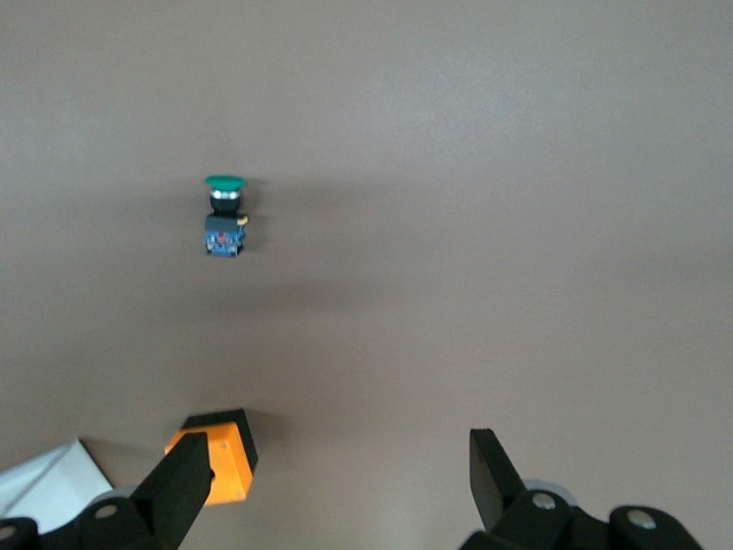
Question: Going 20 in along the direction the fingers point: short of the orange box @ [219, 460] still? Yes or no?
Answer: No.

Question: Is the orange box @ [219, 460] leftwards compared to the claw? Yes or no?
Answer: Yes.

